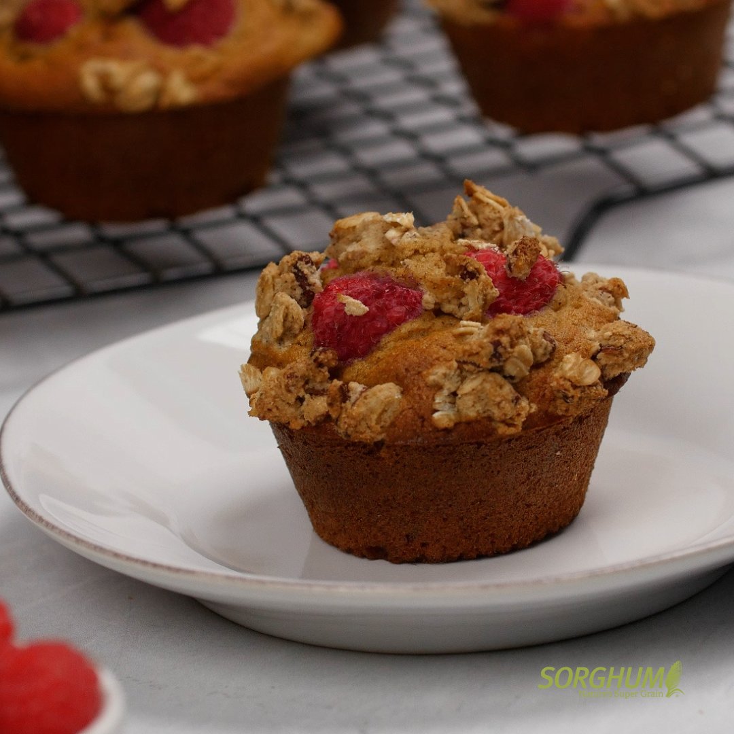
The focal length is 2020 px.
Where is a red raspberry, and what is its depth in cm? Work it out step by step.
Pixel: (368, 324)
Opposite edges: (313, 331), (419, 291)
Size in the image = sqrt((419 - 313)**2 + (331 - 291)**2) = 113 px
Actual size ~ 2.2 cm
Depth = focal length * actual size / size in the image = 2020 * 2.2 / 113 = 39.3 cm
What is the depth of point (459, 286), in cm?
39.1
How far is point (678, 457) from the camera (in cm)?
43.1
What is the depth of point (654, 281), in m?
0.469
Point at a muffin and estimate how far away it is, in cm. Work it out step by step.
Pixel: (440, 382)
Opposite edges: (246, 391), (645, 361)
Size in the image = sqrt((645 - 246)**2 + (391 - 361)**2) = 400 px
Actual size ~ 7.8 cm
Depth = focal length * actual size / size in the image = 2020 * 7.8 / 400 = 39.4 cm
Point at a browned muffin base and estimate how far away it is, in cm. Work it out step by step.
Pixel: (442, 488)
Opposite edges: (302, 497), (589, 476)
Size in the image = sqrt((589 - 302)**2 + (497 - 476)**2) = 288 px
Actual size ~ 5.7 cm
Depth = focal length * actual size / size in the image = 2020 * 5.7 / 288 = 40.0 cm
